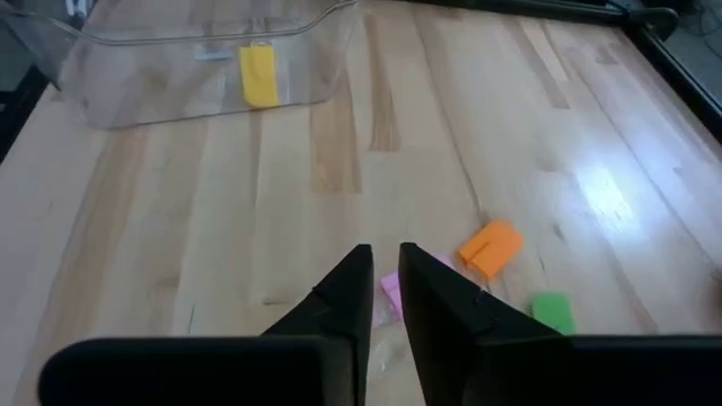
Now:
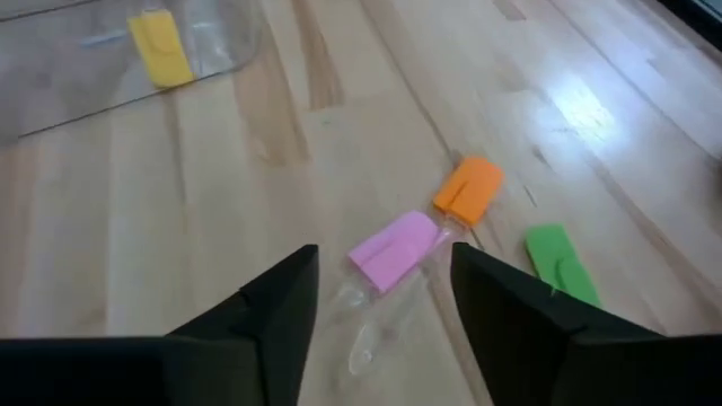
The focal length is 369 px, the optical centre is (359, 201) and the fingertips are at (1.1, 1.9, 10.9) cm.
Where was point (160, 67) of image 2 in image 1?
[255, 90]
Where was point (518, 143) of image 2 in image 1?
[542, 218]
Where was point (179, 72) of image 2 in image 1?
[269, 97]
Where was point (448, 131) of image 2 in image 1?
[482, 193]
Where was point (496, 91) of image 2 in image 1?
[531, 168]
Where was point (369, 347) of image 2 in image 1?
[384, 360]
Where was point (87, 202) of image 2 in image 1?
[178, 190]
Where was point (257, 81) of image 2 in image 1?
[329, 117]
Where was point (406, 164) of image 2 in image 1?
[441, 214]
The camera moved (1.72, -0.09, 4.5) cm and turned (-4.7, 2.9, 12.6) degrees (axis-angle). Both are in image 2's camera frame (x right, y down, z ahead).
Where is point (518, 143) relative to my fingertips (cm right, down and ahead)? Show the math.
Same point in image 1: (542, 218)
Lens distortion: small
Without the rotation = (542, 218) rotated by (4.7, -2.9, -12.6) degrees = (516, 150)
Disparity in y = 150 - 143 = 7 px, too small to triangulate
Depth by eye ~ 28.9 cm
Right of the camera = (x - centre x) * depth / focal length = (518 - 359) * 28.9 / 369 = 12.5 cm
Down from the camera = (y - centre y) * depth / focal length = (143 - 201) * 28.9 / 369 = -4.5 cm
Offset = (right, down, depth) - fingertips = (12.5, -4.5, 28.9) - (1.1, 1.9, 10.9) = (11.4, -6.4, 18.0) cm
Between the fingers? no
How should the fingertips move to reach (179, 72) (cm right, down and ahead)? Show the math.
Same point in image 1: (269, 97)
Lens distortion: small
Without the rotation = (269, 97) rotated by (4.7, -2.9, -12.6) degrees = (222, 87)
Disparity in x = 222 - 179 = 43 px
Pixels from centre = 222 - 359 = -137 px
Depth = (focal length * move right - pixels from centre * move ahead) / disparity = (369 * 1.72 - (-137) * 4.5) / 43 = (634.68 - (-616.5)) / 43 = 1251.18 / 43 = 29.1 cm
Right of the camera ~ -14.3 cm
Down from the camera ~ -10.3 cm
Offset = (right, down, depth) - fingertips = (-14.3, -10.3, 29.1) - (1.1, 1.9, 10.9) = (-15.4, -12.2, 18.2) cm
Between the fingers? no
